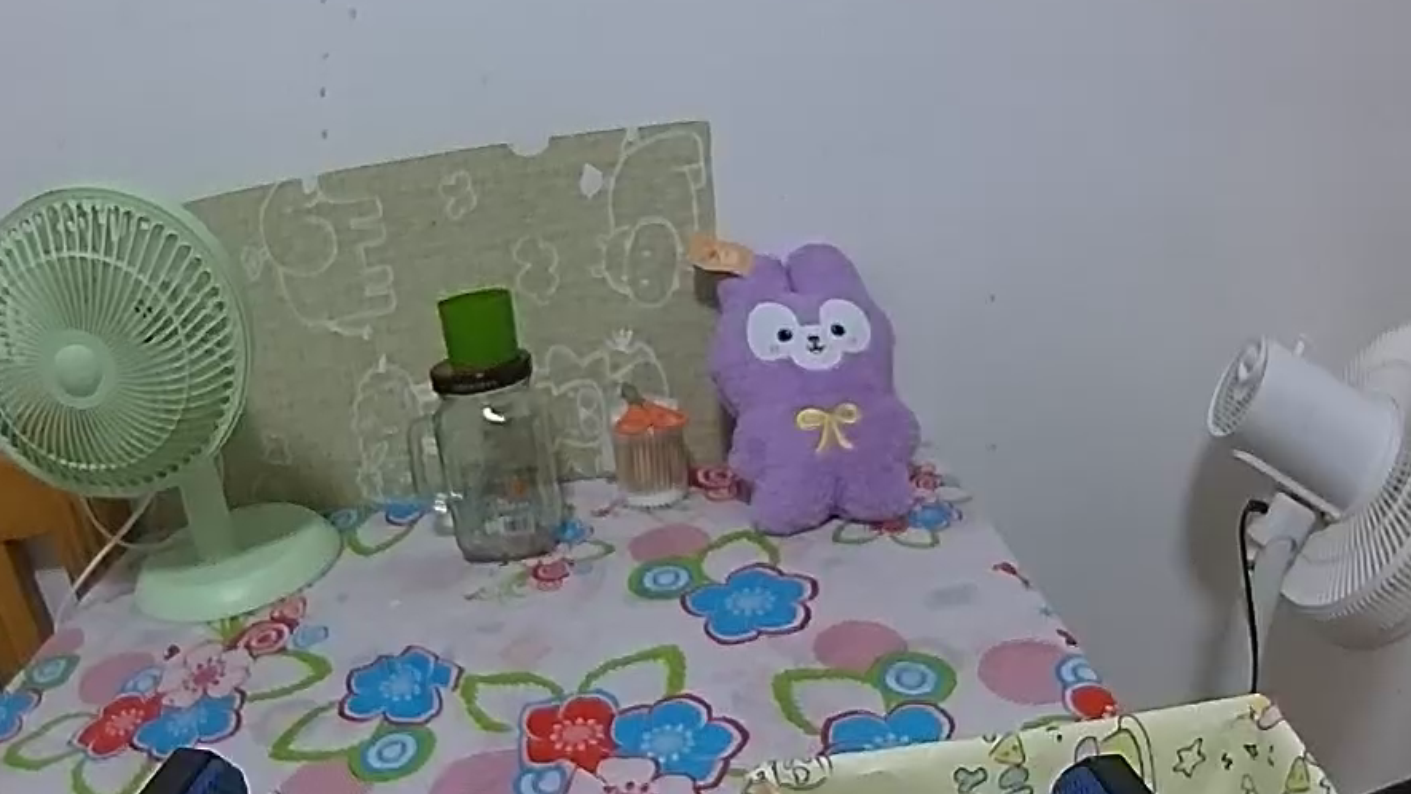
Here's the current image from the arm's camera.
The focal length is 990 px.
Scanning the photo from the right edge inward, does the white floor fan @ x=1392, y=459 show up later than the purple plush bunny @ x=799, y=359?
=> No.
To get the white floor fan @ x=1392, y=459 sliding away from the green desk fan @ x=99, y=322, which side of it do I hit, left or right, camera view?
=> Left.
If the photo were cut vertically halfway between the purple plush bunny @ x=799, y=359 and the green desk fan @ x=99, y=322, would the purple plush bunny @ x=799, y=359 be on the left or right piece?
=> Right.
